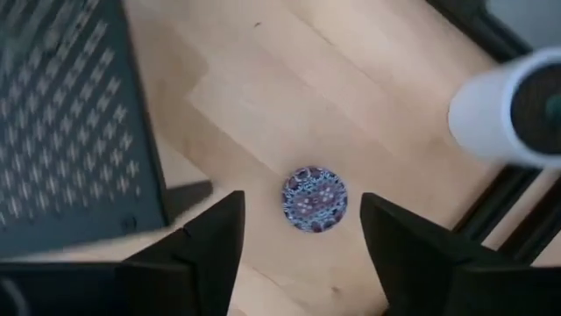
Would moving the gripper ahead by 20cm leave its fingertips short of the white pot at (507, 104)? No.
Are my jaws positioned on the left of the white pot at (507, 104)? Yes.
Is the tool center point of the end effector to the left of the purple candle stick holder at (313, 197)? Yes.
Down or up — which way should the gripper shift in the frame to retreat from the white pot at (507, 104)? Down.
